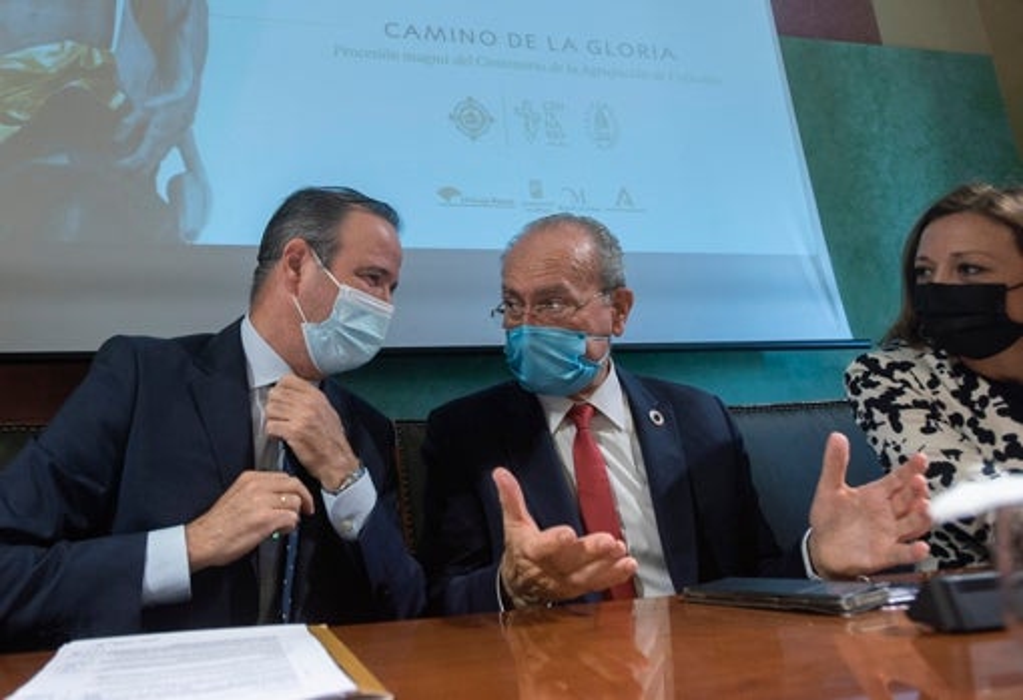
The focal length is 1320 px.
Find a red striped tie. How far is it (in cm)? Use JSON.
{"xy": [594, 488], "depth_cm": 165.3}
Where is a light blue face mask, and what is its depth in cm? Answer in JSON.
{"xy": [348, 329], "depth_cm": 161.6}
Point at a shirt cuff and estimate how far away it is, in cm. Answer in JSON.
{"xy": [167, 568], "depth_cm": 133.4}
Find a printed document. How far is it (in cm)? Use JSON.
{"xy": [195, 668], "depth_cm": 101.3}
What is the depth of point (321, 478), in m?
1.49
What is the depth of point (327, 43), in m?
2.06
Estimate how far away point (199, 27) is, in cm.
198.2
